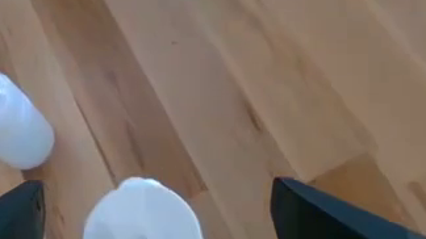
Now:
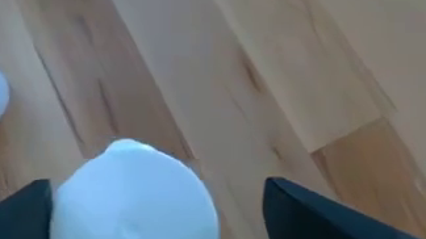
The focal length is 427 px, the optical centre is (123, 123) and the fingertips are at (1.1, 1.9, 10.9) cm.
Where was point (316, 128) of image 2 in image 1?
[308, 161]
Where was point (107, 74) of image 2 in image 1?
[134, 121]
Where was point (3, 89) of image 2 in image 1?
[50, 134]
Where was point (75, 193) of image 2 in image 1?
[100, 217]
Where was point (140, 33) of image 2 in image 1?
[160, 86]
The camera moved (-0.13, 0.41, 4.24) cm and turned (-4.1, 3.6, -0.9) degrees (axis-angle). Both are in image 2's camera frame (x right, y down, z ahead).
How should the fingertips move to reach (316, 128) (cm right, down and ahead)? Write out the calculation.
Match in image 1: (308, 161)
Lens distortion: small
Without the rotation = (308, 161) rotated by (4.1, -3.6, 0.9) degrees = (276, 132)
Parallax in x = 276 − 316 = -40 px
Pixels from centre = 276 − 123 = 153 px
Depth = (focal length × move right − pixels from centre × move ahead) ÷ parallax = (427 × (-0.13) − 153 × 4.24) ÷ (-40) = (-55.51 − 648.72) ÷ (-40) = -704.23 ÷ (-40) = 17.6 cm
Right of the camera = (x − centre x) × depth ÷ focal length = (316 − 123) × 17.6 ÷ 427 = 8.0 cm
Down from the camera = (y − centre y) × depth ÷ focal length = (128 − 123) × 17.6 ÷ 427 = 0.2 cm
Offset = (right, down, depth) − fingertips = (8.0, 0.2, 17.6) − (1.1, 1.9, 10.9) = (6.9, -1.7, 6.7) cm
Between the fingers? no
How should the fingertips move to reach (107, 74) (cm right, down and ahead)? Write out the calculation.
Match in image 1: (134, 121)
Lens distortion: small
Without the rotation = (134, 121) rotated by (4.1, -3.6, 0.9) degrees = (107, 90)
Parallax in y = 90 − 74 = 16 px
Pixels from centre = 90 − 123 = -33 px
Depth = (focal length × move down − pixels from centre × move ahead) ÷ parallax = (427 × 0.41 − (-33) × 4.24) ÷ 16 = (175.07 − (-139.92)) ÷ 16 = 314.99 ÷ 16 = 19.7 cm
Right of the camera = (x − centre x) × depth ÷ focal length = (107 − 123) × 19.7 ÷ 427 = -0.7 cm
Down from the camera = (y − centre y) × depth ÷ focal length = (74 − 123) × 19.7 ÷ 427 = -2.3 cm
Offset = (right, down, depth) − fingertips = (-0.7, -2.3, 19.7) − (1.1, 1.9, 10.9) = (-1.8, -4.2, 8.8) cm
Between the fingers? no
